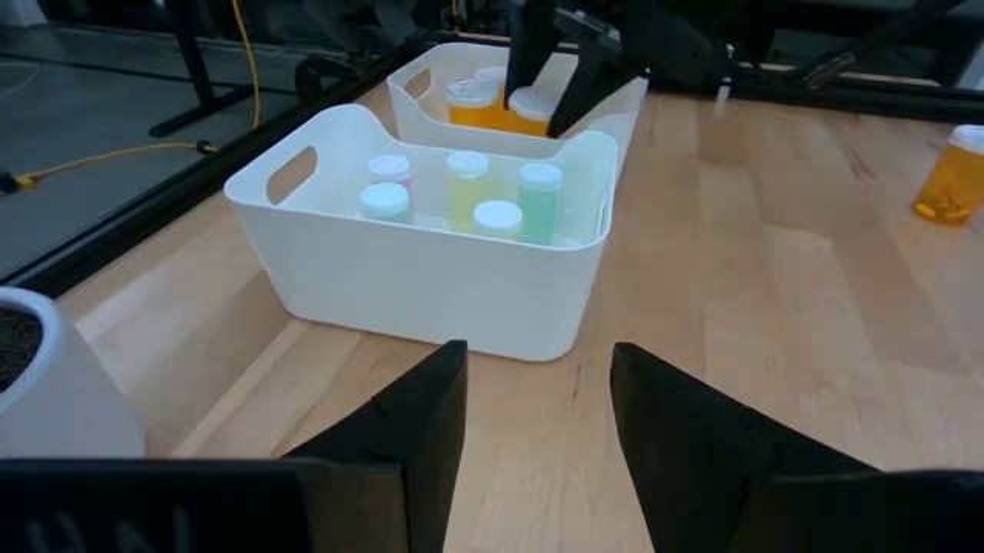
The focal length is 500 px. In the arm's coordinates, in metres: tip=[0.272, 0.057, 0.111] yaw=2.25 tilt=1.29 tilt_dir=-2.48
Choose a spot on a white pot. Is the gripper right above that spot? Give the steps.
White pot: pixel (66, 415)
Going straight down, the gripper lands: below the picture
Gap right in the picture ≈ -0.157 m
Gap up in the picture ≈ 0.034 m
Picture right, in the arm's axes = (cos(yaw), sin(yaw)) = (cos(2.25), sin(2.25)) = (-0.628, 0.778)
Picture up, in the arm's axes = (-sin(yaw), cos(yaw)) = (-0.778, -0.628)
Move = gap right × picture right + gap up × picture up = -0.157 × (-0.628, 0.778) + 0.034 × (-0.778, -0.628) = (0.072, -0.143) m
Goal = tip + move = (0.272, 0.057) + (0.072, -0.143) = (0.344, -0.086) m
Length of the move = √(0.072² + (-0.143)²) = 0.160 m
Lined up (within 0.02 m)? 0.160 ≥ 0.02, so no
